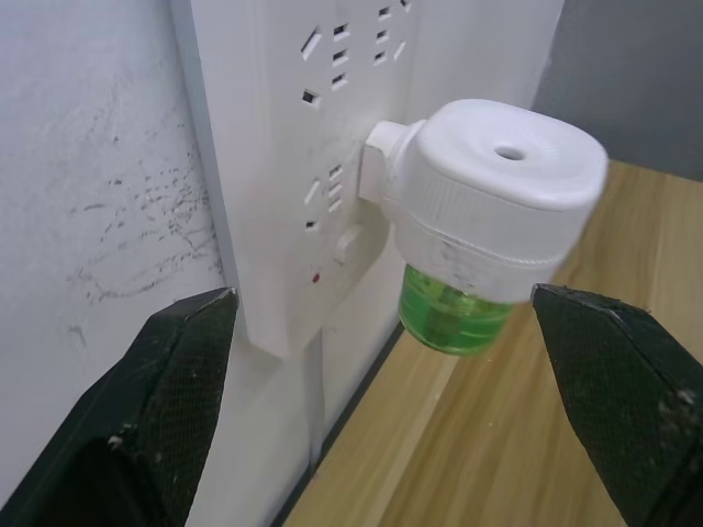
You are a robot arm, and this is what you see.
At what distance from the camera does pixel (130, 284) appear?
(A) 20.3 cm (B) 12.2 cm (C) 7.4 cm
Answer:
B
Now determine: pixel (124, 298) or pixel (659, 392), which is farther from the camera?
(A) pixel (659, 392) (B) pixel (124, 298)
Answer:
B
Hey, which is nearer the camera, pixel (363, 27) or pixel (175, 343)?
(A) pixel (363, 27) (B) pixel (175, 343)
Answer:
B
Okay, pixel (152, 291) versus pixel (613, 374): which one's closer to the camera?
(A) pixel (152, 291) (B) pixel (613, 374)
Answer:
B
